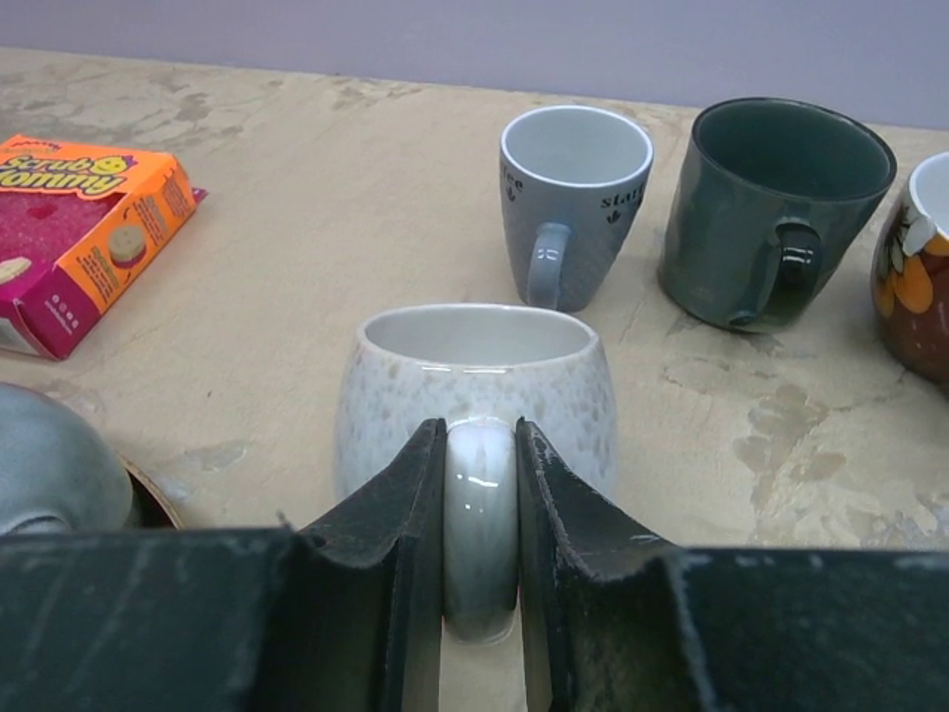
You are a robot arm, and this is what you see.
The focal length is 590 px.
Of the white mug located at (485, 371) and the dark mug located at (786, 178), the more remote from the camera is the dark mug.
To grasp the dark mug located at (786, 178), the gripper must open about 8.0 centimetres.
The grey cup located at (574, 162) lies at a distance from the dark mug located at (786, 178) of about 11.5 centimetres.
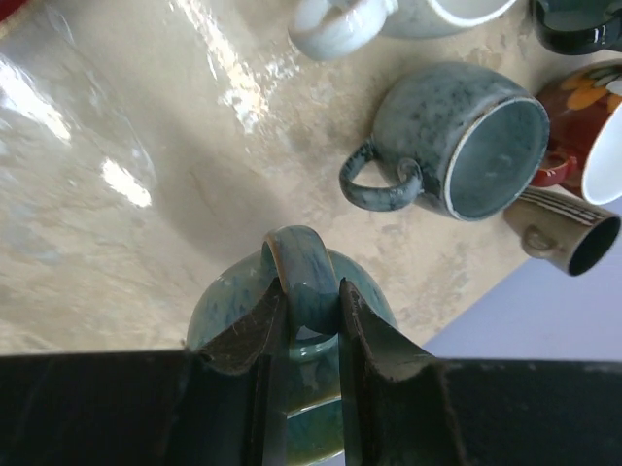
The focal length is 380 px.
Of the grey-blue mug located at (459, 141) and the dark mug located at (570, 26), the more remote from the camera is the dark mug.
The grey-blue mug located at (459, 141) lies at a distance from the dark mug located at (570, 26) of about 12.2 centimetres.
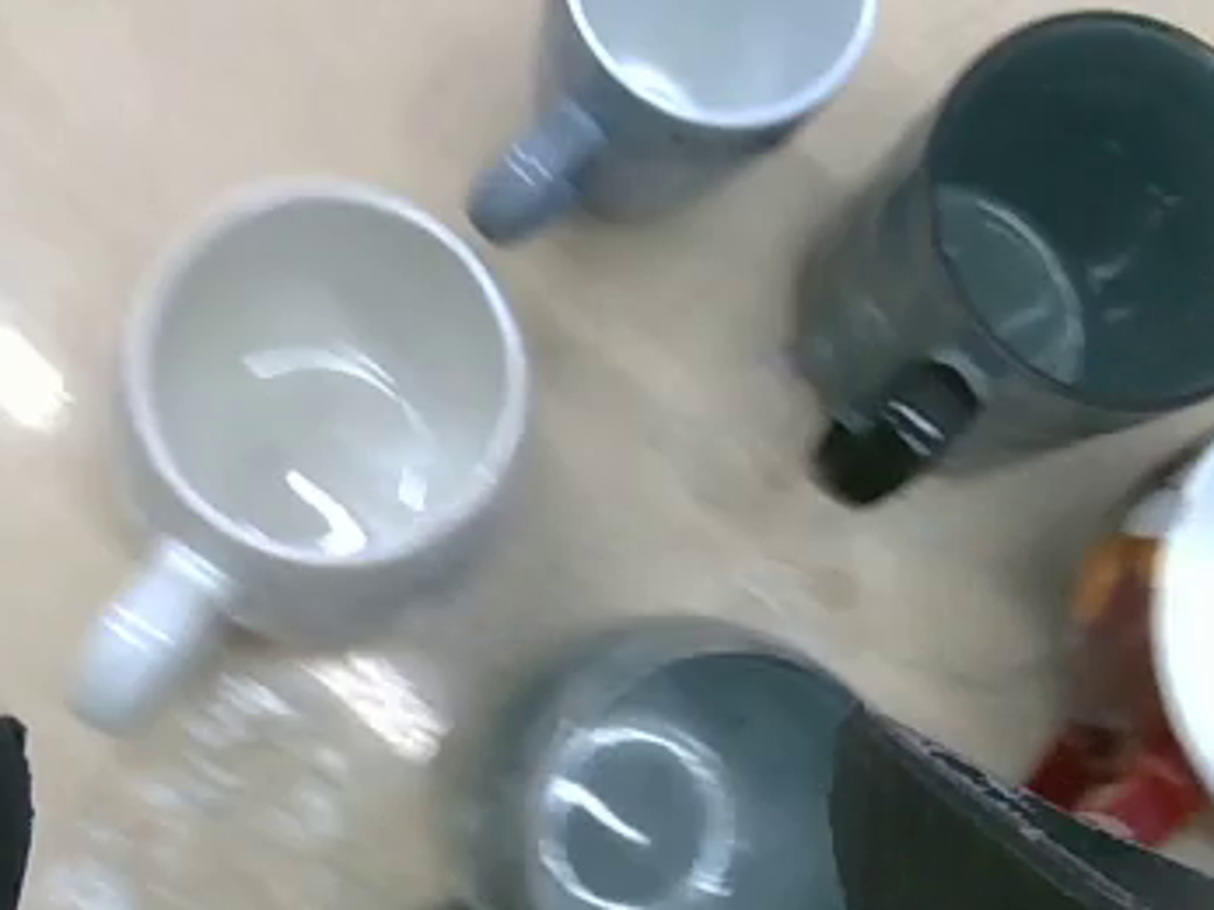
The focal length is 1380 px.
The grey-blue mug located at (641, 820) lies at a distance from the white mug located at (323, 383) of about 13.7 centimetres.
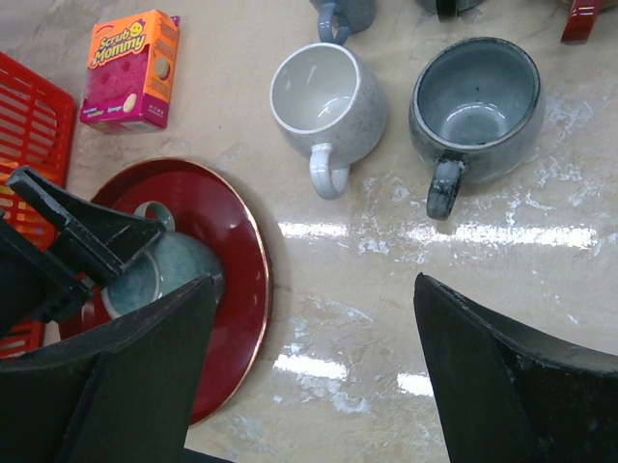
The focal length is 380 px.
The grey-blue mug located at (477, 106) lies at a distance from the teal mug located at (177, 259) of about 29.5 centimetres.
